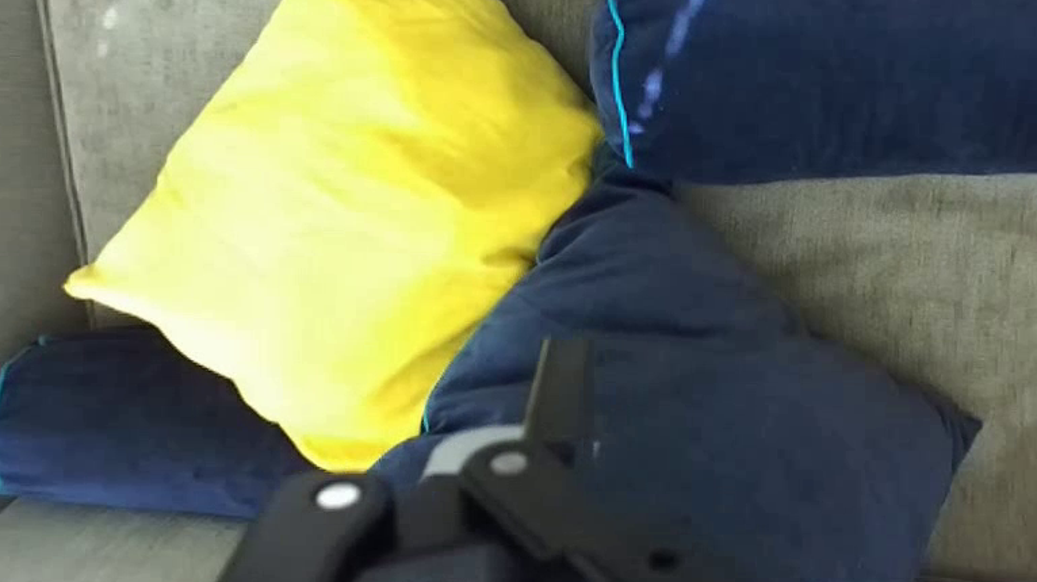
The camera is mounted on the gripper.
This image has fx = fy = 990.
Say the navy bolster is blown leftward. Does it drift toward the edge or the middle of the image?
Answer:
The middle.
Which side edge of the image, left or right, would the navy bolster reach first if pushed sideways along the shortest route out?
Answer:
Right.
